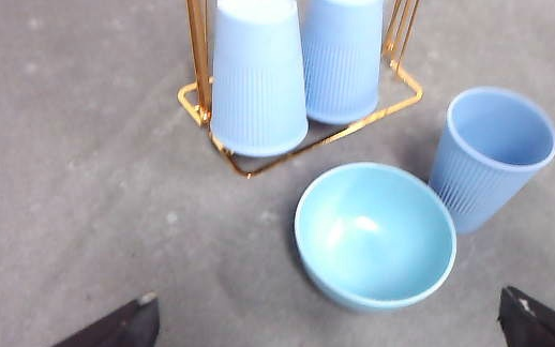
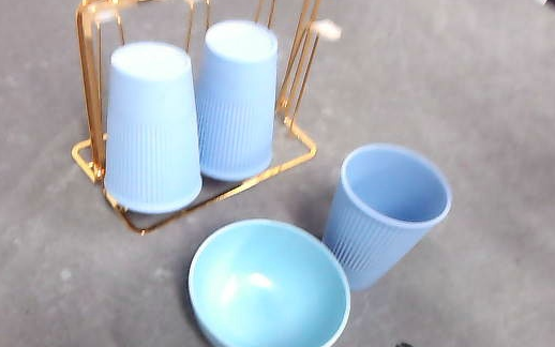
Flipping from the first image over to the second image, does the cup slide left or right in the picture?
left
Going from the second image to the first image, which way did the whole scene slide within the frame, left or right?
right
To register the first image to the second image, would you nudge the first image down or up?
down
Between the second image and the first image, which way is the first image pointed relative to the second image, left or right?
left
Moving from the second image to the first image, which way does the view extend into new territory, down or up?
down
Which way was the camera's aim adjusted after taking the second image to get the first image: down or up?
down
